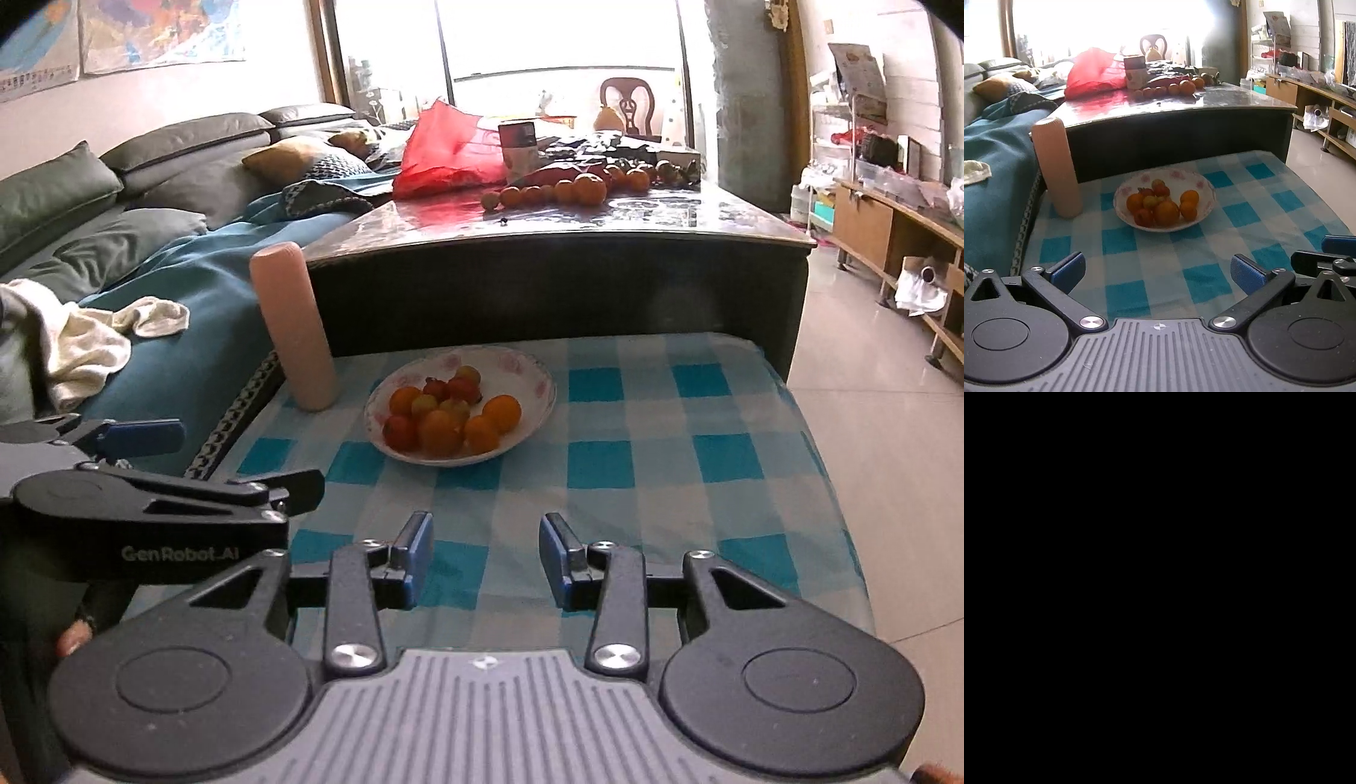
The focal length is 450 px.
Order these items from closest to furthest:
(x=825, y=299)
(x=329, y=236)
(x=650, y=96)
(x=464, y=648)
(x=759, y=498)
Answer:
1. (x=464, y=648)
2. (x=759, y=498)
3. (x=329, y=236)
4. (x=825, y=299)
5. (x=650, y=96)

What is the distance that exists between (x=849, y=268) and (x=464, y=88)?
2.873 metres

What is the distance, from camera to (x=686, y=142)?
204.7 cm

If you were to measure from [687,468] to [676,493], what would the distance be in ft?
0.093

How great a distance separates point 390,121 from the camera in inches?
94.41

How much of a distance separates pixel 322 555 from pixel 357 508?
0.164 feet

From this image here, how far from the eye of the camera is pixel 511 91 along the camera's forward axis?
2770 millimetres

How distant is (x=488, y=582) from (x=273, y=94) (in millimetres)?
2442

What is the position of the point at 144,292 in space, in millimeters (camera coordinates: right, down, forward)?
(-403, -152, 408)

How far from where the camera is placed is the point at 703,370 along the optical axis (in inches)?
16.40

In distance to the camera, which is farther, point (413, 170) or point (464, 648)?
point (413, 170)

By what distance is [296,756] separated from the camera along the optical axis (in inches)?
1.45

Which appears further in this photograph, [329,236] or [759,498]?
[329,236]

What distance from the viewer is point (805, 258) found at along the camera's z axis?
0.364 meters

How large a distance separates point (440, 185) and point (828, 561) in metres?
0.833

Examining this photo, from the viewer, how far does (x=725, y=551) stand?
10.31 inches

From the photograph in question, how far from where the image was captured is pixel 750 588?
0.234ft

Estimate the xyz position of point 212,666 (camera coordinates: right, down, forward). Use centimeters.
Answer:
(-3.8, 3.4, 4.8)

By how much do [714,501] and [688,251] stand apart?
0.830 feet

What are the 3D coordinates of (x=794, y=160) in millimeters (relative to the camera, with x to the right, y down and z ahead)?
(1818, -1524, 1826)

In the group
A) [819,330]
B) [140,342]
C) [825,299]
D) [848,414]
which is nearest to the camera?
[140,342]

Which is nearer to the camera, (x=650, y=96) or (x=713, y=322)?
(x=713, y=322)

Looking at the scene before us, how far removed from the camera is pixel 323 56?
1.931 metres
